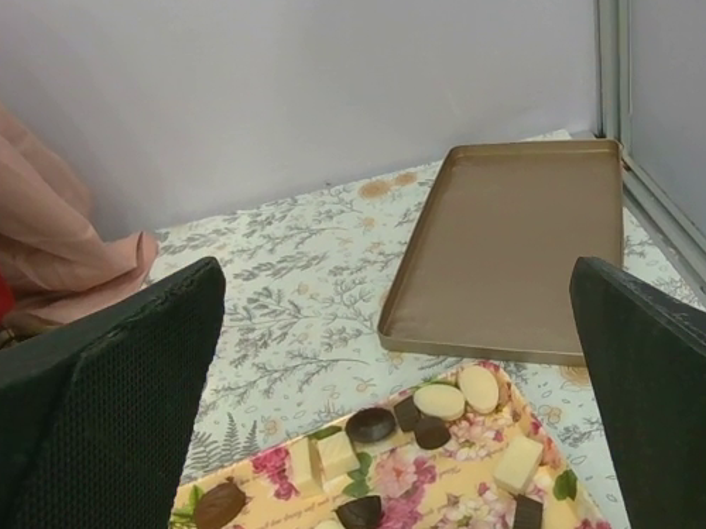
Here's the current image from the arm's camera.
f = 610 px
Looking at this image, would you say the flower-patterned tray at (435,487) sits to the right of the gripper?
yes

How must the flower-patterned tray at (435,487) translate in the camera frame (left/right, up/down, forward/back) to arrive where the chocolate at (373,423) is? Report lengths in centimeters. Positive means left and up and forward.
(4.4, 3.1, 3.3)

